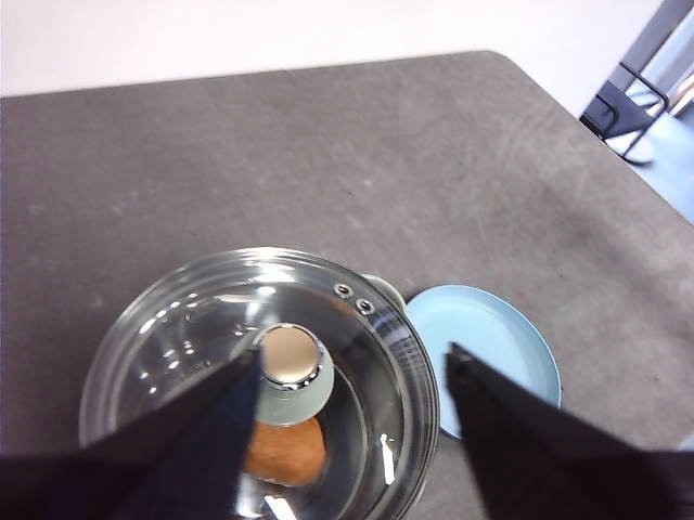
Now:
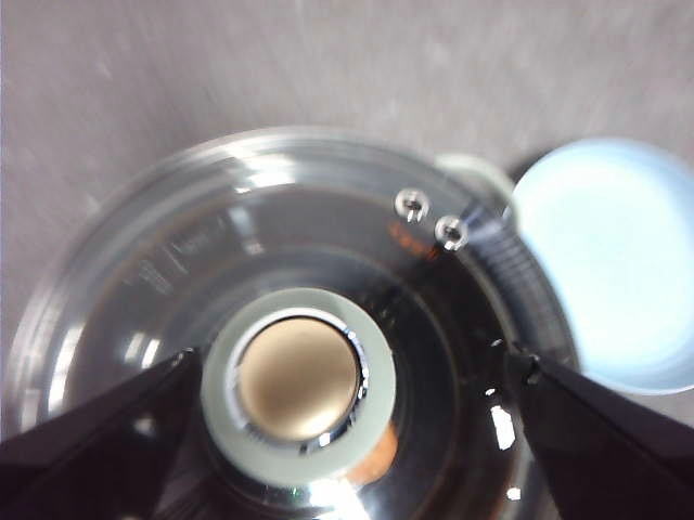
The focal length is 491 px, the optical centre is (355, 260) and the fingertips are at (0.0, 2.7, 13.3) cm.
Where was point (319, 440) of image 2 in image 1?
[293, 386]
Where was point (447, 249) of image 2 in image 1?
[363, 314]
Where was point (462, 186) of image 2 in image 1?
[373, 286]
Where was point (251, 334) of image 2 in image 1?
[264, 332]
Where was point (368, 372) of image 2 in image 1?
[321, 362]
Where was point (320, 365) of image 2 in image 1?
[298, 351]
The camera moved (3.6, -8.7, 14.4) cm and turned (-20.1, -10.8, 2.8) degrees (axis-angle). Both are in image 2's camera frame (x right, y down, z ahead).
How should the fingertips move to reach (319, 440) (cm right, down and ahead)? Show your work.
Same point in image 1: (293, 386)
Lens distortion: small
With the camera's turn undone = (293, 386) rotated by (20.1, 10.8, -2.8) degrees = (389, 211)
Parallax in y = 211 - 440 = -229 px
Pixels from centre = 211 - 260 = -49 px
Depth = (focal length · move down - pixels from centre · move ahead) / parallax = (491 · (-8.7) - (-49) · 14.4) / (-229) = (-4271.7 - (-705.6)) / (-229) = -3566.1 / (-229) = 15.6 cm
Right of the camera = (x - centre x) · depth / focal length = (319 - 355) · 15.6 / 491 = -1.1 cm
Down from the camera = (y - centre y) · depth / focal length = (440 - 260) · 15.6 / 491 = 5.7 cm
From the fingertips = (right, down, depth) - fingertips = (-1.1, 5.7, 15.6) - (0.0, 2.7, 13.3) = (-1.1, 3.0, 2.3) cm
Would the fingertips close on that exact spot? no
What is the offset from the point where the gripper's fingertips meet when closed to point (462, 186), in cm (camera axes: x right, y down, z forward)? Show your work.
Same point in image 1: (373, 286)
Lens distortion: small
With the camera's turn undone = (373, 286) rotated by (20.1, 10.8, -2.8) degrees = (468, 104)
Parallax in y = 104 - 186 = -82 px
Pixels from centre = 104 - 260 = -156 px
Depth = (focal length · move down - pixels from centre · move ahead) / parallax = (491 · (-8.7) - (-156) · 14.4) / (-82) = (-4271.7 - (-2246.4)) / (-82) = -2025.3 / (-82) = 24.7 cm
Right of the camera = (x - centre x) · depth / focal length = (462 - 355) · 24.7 / 491 = 5.4 cm
Down from the camera = (y - centre y) · depth / focal length = (186 - 260) · 24.7 / 491 = -3.7 cm
From the fingertips = (right, down, depth) - fingertips = (5.4, -3.7, 24.7) - (0.0, 2.7, 13.3) = (5.4, -6.4, 11.4) cm
Would the fingertips close on that exact spot? no
